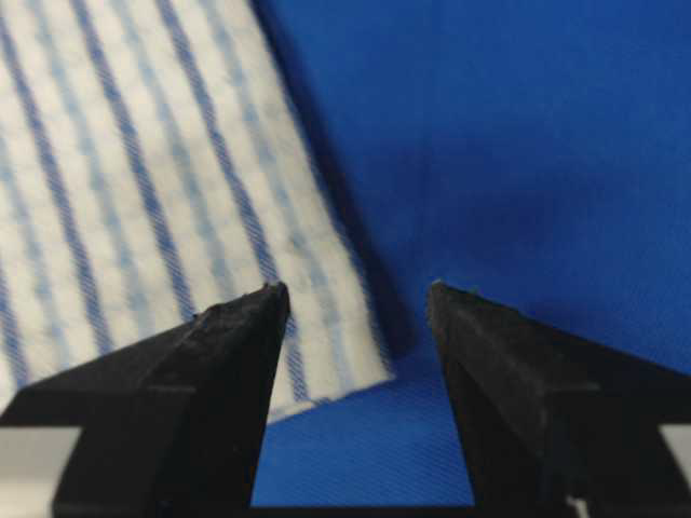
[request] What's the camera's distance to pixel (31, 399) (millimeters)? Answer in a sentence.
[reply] Relative to the camera, pixel (31, 399) sits at a depth of 82 millimeters.
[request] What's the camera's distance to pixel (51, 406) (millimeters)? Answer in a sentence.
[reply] Relative to the camera, pixel (51, 406) sits at a depth of 81 millimeters.
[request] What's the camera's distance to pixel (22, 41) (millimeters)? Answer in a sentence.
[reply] Relative to the camera, pixel (22, 41) sits at a depth of 232 millimeters.
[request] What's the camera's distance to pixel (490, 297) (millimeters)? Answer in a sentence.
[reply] Relative to the camera, pixel (490, 297) sits at a depth of 206 millimeters.
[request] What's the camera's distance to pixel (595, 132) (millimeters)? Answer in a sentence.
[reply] Relative to the camera, pixel (595, 132) sits at a depth of 206 millimeters.
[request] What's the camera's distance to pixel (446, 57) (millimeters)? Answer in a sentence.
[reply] Relative to the camera, pixel (446, 57) sits at a depth of 215 millimeters.
